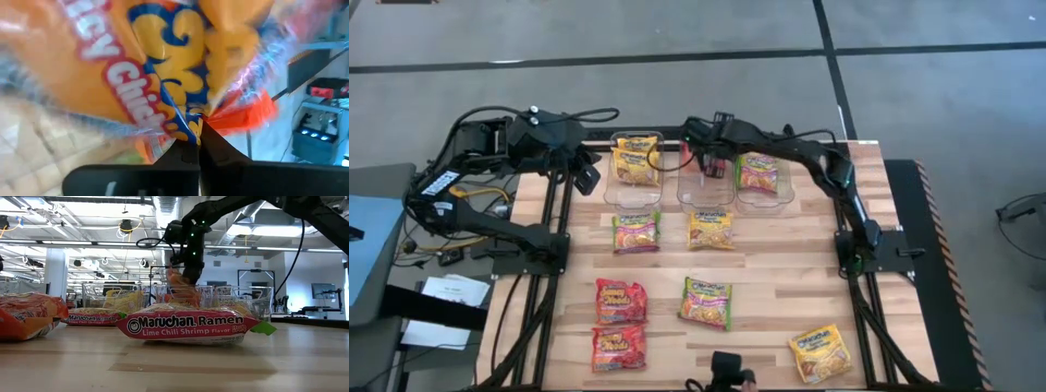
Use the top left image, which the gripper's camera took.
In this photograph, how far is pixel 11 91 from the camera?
14.0 cm

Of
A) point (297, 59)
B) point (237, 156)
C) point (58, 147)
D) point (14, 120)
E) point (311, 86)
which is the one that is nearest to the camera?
point (237, 156)

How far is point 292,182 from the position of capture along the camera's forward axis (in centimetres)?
3.5

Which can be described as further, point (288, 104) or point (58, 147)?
point (288, 104)

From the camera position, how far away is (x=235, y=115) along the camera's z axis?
117 mm

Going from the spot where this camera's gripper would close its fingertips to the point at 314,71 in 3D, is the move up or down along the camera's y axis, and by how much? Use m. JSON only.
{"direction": "up", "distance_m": 0.419}

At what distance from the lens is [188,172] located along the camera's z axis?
0.04m

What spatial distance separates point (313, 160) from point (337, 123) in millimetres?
609

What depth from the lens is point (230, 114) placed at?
0.12 m

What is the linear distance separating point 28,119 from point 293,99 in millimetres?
2791

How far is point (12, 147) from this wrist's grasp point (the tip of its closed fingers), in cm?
15.8

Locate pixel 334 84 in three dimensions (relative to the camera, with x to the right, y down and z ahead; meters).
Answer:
(2.250, -0.204, 2.491)

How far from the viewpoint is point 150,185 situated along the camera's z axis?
0.116 ft

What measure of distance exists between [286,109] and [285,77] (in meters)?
0.46

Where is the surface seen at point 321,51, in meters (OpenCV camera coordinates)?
(2.150, -0.700, 2.587)

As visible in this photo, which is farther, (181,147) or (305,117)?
(305,117)

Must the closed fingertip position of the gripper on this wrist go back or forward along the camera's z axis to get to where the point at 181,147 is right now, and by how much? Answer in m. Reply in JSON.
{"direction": "back", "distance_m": 0.038}

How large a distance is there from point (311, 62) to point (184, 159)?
3.10 metres

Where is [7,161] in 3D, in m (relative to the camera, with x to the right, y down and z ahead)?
(-0.145, 0.054, 0.149)

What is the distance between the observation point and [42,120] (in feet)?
0.52

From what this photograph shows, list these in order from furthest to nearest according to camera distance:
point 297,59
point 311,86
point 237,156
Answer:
point 311,86 > point 297,59 > point 237,156

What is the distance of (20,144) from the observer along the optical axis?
0.497ft

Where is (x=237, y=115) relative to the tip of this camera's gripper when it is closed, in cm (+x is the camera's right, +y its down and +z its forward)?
(3.0, -0.7, 0.8)

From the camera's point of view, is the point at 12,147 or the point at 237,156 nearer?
the point at 237,156

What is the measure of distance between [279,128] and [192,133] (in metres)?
2.61

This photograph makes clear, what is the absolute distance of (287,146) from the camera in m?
2.55

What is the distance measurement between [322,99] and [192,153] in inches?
125.83
